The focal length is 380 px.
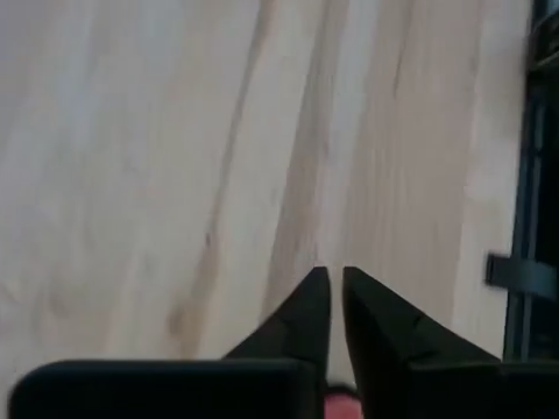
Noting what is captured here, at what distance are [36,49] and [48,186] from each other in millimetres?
100

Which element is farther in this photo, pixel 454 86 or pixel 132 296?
pixel 454 86

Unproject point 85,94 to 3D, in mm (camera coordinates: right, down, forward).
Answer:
(-135, -80, 270)

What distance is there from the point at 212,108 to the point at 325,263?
0.459 feet

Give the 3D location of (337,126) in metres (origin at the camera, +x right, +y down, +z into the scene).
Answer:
(0.045, -0.065, 0.292)

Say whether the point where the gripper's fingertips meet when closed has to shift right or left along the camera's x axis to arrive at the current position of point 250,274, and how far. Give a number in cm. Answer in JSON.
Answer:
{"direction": "left", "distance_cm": 3.5}

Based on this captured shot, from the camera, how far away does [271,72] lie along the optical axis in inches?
11.55

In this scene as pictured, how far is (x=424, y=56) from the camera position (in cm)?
31.6

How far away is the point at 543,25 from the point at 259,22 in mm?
258

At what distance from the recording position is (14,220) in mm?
248

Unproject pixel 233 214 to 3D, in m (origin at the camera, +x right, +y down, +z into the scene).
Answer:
(-0.032, 0.004, 0.268)

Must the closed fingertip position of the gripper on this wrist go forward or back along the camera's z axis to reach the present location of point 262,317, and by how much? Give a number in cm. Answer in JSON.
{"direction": "forward", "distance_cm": 14.8}

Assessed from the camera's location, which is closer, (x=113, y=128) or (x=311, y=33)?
(x=113, y=128)

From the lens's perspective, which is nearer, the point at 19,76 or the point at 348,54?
the point at 19,76

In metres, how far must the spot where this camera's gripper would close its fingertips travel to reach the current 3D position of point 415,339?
0.046

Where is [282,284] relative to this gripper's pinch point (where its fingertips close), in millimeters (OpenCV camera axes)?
(-13, 32, 154)

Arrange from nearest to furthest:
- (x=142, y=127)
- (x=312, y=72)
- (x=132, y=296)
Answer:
(x=132, y=296)
(x=142, y=127)
(x=312, y=72)

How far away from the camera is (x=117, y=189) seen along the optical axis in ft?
0.855

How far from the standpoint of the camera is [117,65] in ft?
0.911

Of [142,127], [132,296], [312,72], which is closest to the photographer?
[132,296]

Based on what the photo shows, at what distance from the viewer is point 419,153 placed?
0.976 feet

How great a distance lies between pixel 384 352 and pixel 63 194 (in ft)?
0.819

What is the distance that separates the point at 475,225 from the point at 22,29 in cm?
36.4

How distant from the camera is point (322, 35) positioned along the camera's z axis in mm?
306

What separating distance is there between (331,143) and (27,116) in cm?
21.2

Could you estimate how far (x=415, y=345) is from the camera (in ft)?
0.201

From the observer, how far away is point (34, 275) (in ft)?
0.799
